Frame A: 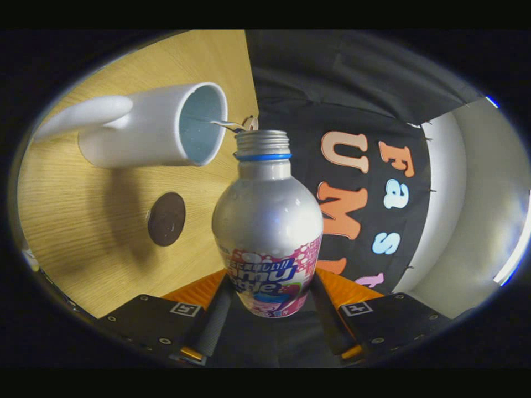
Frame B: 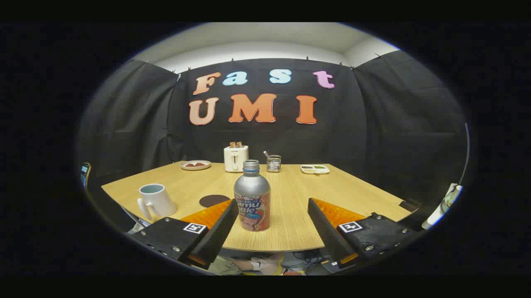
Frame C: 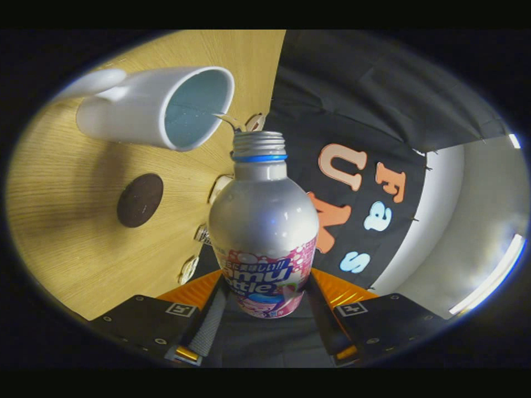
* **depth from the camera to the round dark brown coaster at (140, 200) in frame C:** 0.215 meters
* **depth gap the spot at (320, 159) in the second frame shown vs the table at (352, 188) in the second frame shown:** 0.502 meters
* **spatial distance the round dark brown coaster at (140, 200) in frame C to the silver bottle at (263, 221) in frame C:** 0.219 meters
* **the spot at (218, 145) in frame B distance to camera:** 0.945 meters
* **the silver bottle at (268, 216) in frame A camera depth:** 0.086 meters
